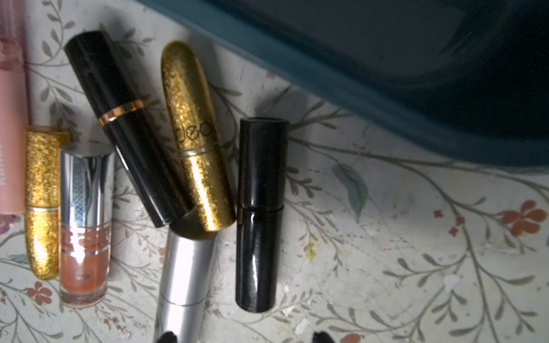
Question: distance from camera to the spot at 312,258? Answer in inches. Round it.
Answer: approximately 6 inches

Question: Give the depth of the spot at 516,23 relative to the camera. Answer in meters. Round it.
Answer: approximately 0.11 meters

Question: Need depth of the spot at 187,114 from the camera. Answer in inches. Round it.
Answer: approximately 4 inches

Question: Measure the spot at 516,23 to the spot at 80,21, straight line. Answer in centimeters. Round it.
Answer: approximately 17 centimeters

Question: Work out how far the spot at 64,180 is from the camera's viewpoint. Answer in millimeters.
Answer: approximately 117 millimeters

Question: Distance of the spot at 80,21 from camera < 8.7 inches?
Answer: yes

